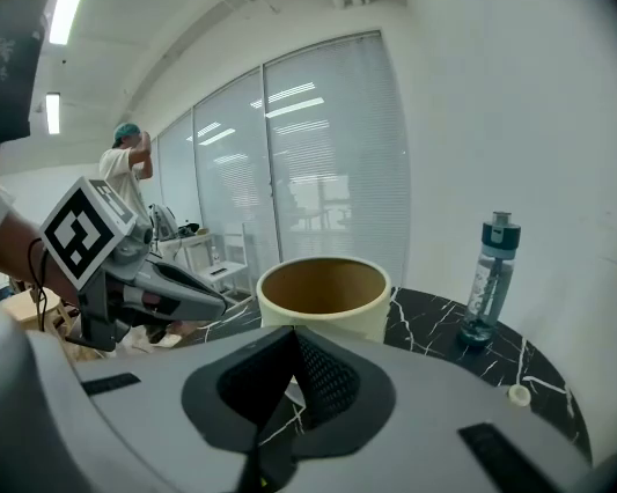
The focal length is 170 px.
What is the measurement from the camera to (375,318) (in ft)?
0.547

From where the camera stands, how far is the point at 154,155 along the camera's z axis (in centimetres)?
202.3

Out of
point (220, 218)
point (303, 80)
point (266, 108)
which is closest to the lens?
point (303, 80)

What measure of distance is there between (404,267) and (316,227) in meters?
0.749

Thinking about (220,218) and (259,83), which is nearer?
(259,83)

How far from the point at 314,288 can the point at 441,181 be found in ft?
3.758

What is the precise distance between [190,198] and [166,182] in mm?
725

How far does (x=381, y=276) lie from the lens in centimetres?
23.3

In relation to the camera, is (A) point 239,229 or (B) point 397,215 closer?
(B) point 397,215

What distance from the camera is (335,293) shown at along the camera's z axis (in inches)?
12.62

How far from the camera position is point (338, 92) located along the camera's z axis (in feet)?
3.434

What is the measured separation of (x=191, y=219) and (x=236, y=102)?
151.2cm

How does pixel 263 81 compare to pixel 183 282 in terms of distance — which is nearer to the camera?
pixel 183 282

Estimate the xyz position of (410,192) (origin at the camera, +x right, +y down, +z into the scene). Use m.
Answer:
(0.696, -0.360, 1.074)

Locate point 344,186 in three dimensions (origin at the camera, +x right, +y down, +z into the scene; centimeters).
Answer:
(26.9, -44.1, 124.7)

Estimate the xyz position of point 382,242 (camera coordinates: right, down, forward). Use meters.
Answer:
(0.549, -0.028, 1.249)

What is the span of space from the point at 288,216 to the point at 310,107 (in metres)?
0.928

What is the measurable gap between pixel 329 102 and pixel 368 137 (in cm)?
41.8

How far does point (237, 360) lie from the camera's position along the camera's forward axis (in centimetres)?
6.5

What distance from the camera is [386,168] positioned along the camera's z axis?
1101 mm

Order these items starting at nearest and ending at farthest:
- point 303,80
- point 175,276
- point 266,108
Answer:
point 175,276 → point 303,80 → point 266,108

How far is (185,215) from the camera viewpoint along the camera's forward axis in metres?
2.034

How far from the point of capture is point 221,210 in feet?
5.750
